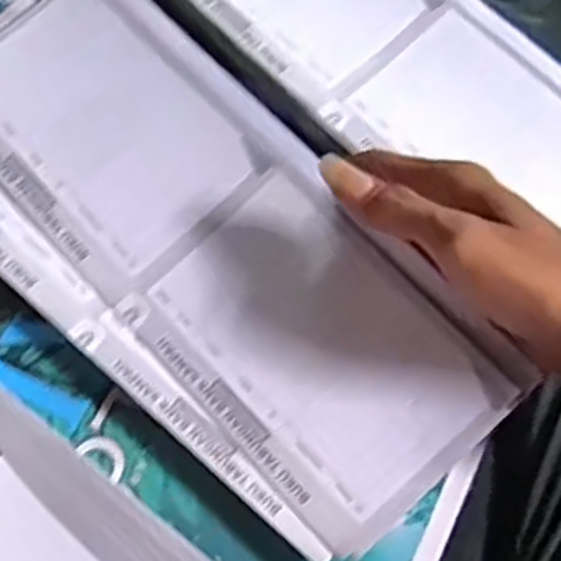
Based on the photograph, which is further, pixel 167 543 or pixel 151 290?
pixel 151 290

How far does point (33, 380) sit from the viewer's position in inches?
15.18

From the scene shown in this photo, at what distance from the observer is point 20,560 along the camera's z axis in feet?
1.124

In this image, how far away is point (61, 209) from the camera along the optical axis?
408mm

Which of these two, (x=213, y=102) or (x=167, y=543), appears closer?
(x=167, y=543)

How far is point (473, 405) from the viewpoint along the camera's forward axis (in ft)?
1.199

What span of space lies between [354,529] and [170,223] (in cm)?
16.5

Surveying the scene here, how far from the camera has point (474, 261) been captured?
0.333m

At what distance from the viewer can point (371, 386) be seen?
1.224ft

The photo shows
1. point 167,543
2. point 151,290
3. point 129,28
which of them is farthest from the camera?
point 129,28

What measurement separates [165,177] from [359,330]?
12.0 cm

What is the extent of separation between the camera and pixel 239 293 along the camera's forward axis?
391 mm

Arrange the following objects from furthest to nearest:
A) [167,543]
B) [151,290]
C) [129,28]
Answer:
1. [129,28]
2. [151,290]
3. [167,543]

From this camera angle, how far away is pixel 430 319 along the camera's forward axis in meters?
0.377

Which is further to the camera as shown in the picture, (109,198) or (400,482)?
(109,198)

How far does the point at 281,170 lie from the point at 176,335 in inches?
3.64

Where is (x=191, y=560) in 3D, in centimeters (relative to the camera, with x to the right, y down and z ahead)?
(-3.8, 11.9, 35.1)

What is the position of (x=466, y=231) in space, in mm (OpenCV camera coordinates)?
(72, -19, 336)

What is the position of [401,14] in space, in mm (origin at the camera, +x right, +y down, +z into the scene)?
(64, -141, 465)

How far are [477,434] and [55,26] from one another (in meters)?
0.291

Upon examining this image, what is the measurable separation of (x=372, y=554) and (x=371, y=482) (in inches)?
1.37

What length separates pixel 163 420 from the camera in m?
0.370

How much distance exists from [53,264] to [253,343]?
103 millimetres
